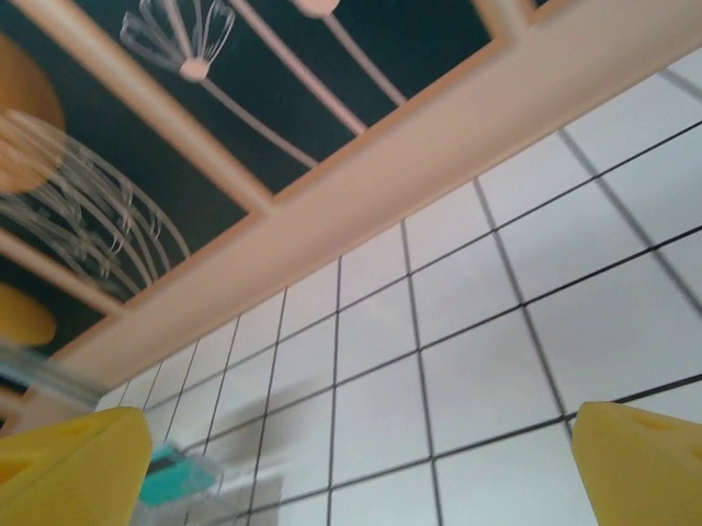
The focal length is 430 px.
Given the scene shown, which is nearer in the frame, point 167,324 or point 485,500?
point 485,500

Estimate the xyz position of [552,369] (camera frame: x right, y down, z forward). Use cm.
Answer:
(14.3, 7.3, 30.5)

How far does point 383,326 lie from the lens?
1.464 ft

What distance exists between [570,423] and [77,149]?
58.5cm

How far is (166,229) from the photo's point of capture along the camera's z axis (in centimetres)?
59.8

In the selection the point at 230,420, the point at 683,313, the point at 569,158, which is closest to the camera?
the point at 683,313

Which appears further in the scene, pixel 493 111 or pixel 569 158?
pixel 493 111

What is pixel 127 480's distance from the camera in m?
0.09

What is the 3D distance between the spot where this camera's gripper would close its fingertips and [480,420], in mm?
254

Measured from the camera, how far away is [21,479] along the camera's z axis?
0.06 metres

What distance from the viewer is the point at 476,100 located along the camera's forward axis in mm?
464

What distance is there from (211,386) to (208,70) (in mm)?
398

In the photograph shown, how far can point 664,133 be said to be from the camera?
14.49 inches

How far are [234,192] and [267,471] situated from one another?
332 mm

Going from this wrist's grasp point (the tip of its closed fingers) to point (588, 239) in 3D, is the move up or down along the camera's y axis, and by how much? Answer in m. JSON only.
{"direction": "up", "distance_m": 0.057}

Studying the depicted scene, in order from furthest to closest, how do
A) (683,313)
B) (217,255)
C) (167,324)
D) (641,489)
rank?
1. (167,324)
2. (217,255)
3. (683,313)
4. (641,489)

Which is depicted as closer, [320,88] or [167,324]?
[320,88]

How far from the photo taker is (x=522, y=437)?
29.0cm

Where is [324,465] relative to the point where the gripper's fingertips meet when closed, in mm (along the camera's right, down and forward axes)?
(-26, 142, 292)

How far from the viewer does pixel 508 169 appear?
0.47m

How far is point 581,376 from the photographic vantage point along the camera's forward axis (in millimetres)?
290

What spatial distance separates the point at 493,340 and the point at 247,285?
410 mm

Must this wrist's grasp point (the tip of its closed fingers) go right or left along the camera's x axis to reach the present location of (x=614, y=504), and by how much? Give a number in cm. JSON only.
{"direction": "right", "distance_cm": 4.7}

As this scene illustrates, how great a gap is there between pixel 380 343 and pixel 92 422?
36.4cm

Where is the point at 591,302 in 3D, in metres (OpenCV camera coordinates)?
(0.178, 0.026, 0.317)

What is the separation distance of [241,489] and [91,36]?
18.97 inches

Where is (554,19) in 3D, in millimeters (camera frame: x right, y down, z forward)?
(195, -238, 411)
